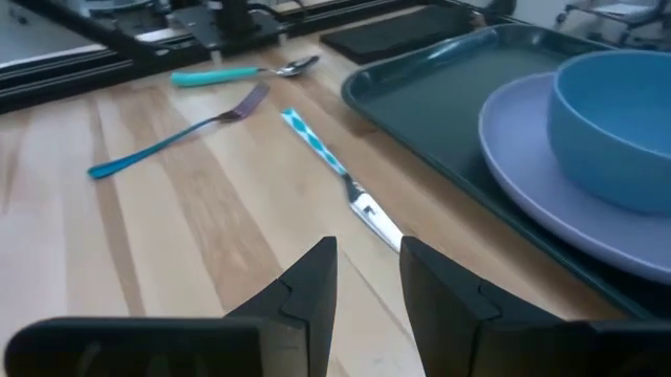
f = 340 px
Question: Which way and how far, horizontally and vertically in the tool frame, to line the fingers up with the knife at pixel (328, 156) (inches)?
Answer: In the end effector's frame, pointing the fingers straight at the knife at pixel (328, 156) calls for a shift of 0.7 inches left and 1.0 inches down.

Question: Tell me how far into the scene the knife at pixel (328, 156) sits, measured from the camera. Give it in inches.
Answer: From the lens, the knife at pixel (328, 156) is about 12.5 inches away.

